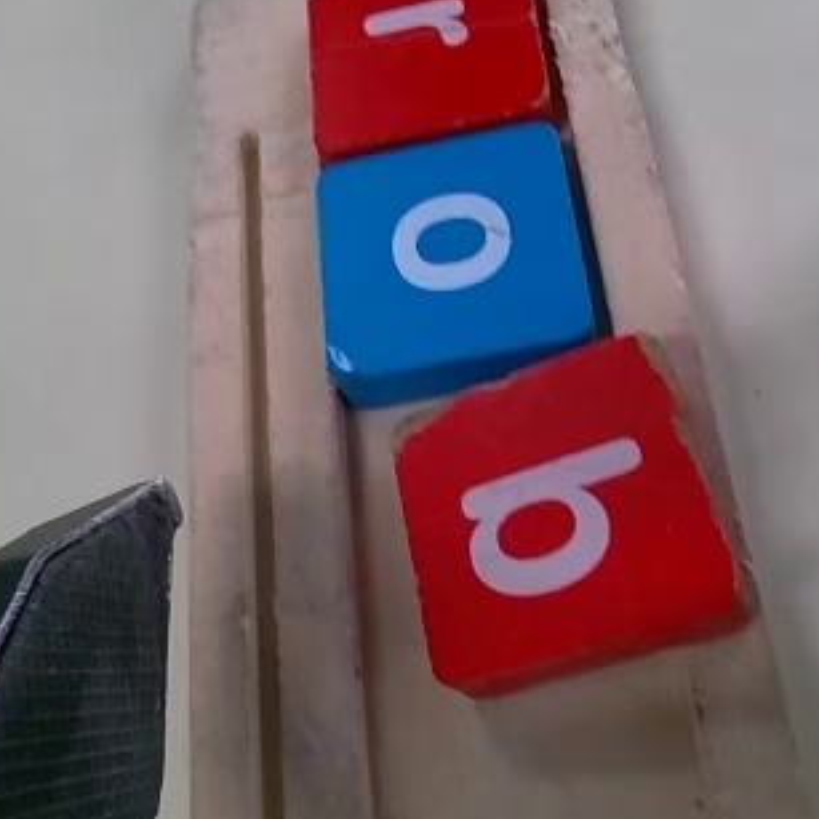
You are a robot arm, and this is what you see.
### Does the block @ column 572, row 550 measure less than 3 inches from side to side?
Yes.

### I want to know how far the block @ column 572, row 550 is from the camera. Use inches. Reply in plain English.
Along the camera's viewing axis, the block @ column 572, row 550 is 3.9 inches out.

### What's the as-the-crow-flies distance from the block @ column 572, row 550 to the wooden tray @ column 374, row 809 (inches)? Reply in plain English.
The Euclidean distance from the block @ column 572, row 550 to the wooden tray @ column 374, row 809 measures 1.2 inches.

